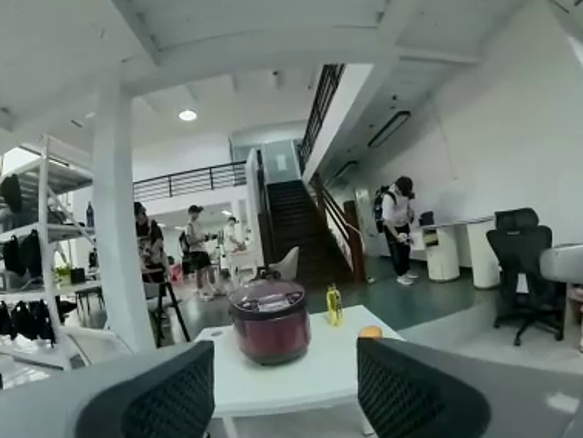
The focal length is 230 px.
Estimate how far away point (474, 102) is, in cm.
197.2
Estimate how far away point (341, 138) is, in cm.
360.5
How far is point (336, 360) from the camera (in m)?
0.63
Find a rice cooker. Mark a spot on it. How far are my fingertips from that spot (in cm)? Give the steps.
Where the fingertips would meet: pixel (296, 334), depth ≈ 11.0 cm
Rice cooker: pixel (269, 312), depth ≈ 60.5 cm
Ahead = object depth - fingertip depth = 60.5 - 11.0 = 49.5 cm
Right of the fingertips ≈ -4.0 cm
Down from the fingertips ≈ 17.6 cm
Distance = sqrt(ahead^2 + right^2 + down^2) = sqrt(49.5^2 + (-4.0)^2 + 17.6^2) = 52.7 cm
